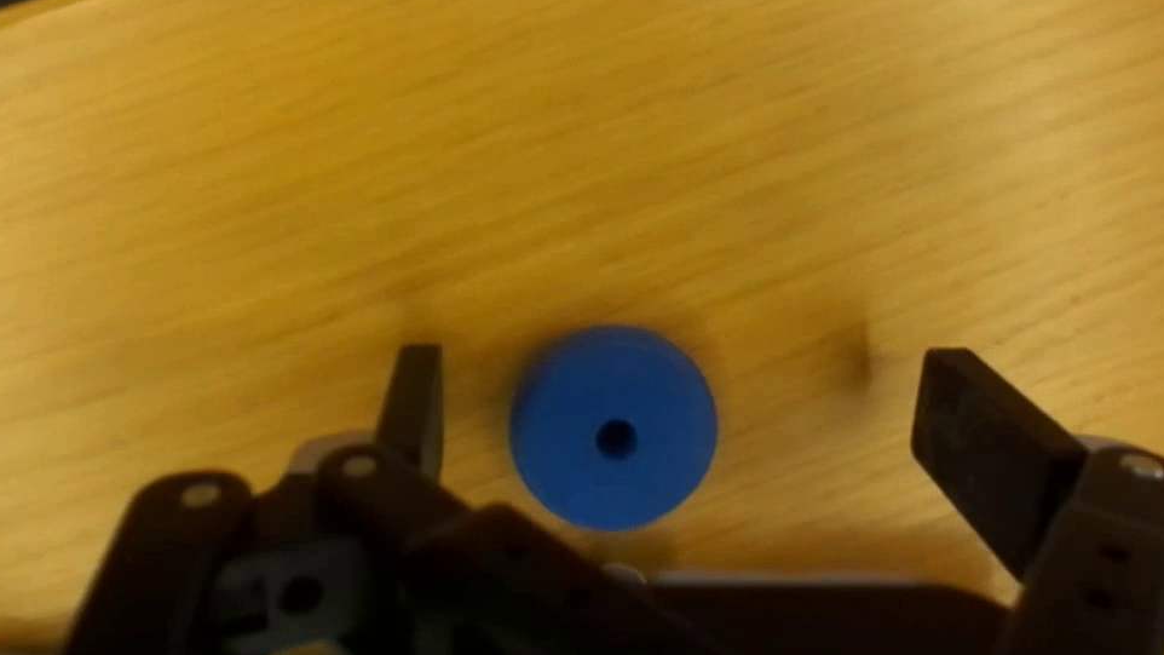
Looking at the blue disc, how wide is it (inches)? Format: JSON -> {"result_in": 1.5}
